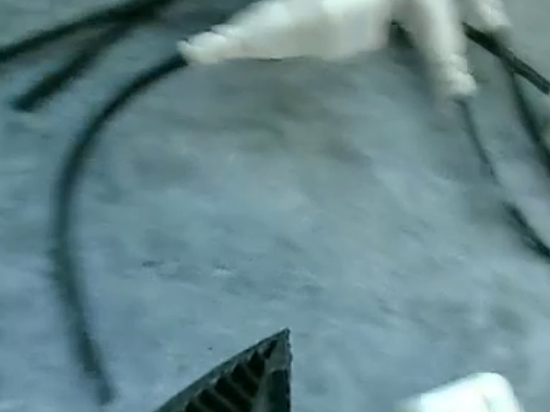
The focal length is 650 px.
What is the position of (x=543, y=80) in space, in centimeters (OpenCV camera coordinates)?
(10.6, -5.0, 25.7)

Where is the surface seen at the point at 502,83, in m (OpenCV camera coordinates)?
(0.092, -0.049, 0.262)

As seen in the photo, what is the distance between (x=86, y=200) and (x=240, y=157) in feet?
0.171

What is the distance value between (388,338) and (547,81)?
127 mm

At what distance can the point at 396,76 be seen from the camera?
10.06 inches

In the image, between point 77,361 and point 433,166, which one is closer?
point 77,361

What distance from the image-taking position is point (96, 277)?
0.662 ft

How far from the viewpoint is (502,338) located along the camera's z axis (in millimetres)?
211

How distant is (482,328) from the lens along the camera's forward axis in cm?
21.2

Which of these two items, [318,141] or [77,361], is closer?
[77,361]

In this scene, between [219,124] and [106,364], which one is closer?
[106,364]

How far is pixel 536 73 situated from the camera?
0.258 meters

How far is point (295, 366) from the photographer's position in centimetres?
19.7

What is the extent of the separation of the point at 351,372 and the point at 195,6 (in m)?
0.148

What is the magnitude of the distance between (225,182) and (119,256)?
0.141 ft

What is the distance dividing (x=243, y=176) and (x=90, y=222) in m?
0.051

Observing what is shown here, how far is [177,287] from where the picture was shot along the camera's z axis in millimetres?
204

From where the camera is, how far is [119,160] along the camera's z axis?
221 mm

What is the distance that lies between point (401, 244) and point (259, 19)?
0.281 ft

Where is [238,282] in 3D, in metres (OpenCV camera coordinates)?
(-0.012, 0.024, 0.207)

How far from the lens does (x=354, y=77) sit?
0.253m
